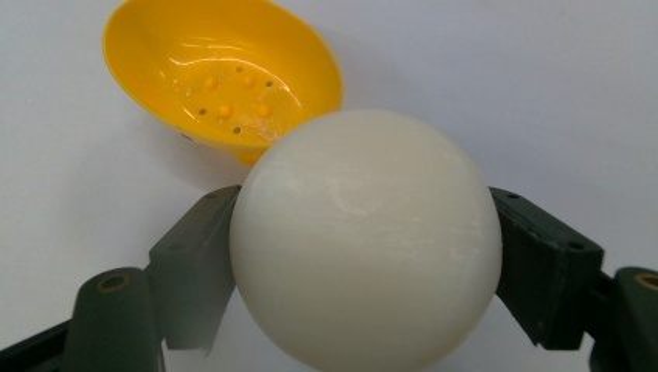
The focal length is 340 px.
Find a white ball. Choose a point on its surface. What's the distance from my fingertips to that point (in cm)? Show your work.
Where the fingertips would meet: at (355, 205), depth: about 11.2 cm
White ball: at (367, 256), depth: about 7.0 cm
Forward = object depth - fingertip depth = 7.0 - 11.2 = -4.2 cm
Right of the fingertips: about -0.1 cm
Down from the fingertips: about 0.8 cm
Straight-line distance = sqrt(forward^2 + right^2 + down^2) = sqrt((-4.2)^2 + (-0.1)^2 + 0.8^2) = 4.3 cm
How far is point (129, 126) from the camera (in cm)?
21.2
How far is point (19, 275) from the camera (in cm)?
18.5
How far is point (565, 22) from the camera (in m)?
0.207
